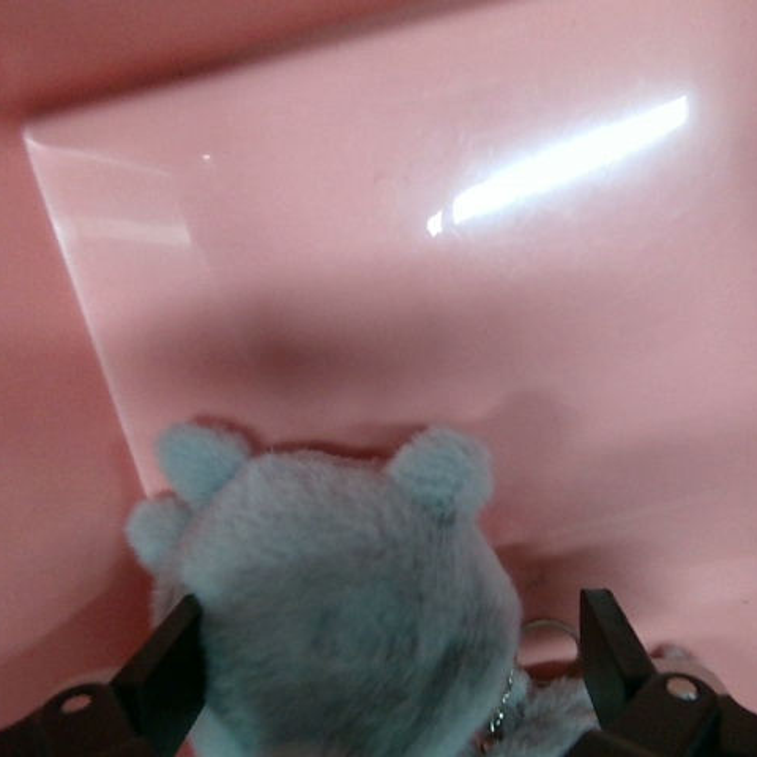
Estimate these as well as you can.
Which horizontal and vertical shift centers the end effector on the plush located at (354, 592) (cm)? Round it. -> 1 centimetre left; 2 centimetres up
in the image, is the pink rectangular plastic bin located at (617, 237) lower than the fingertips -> no
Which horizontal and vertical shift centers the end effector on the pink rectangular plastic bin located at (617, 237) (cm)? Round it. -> 6 centimetres right; 10 centimetres up
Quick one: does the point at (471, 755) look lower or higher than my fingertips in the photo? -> lower
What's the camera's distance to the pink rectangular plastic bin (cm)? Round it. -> 17 centimetres
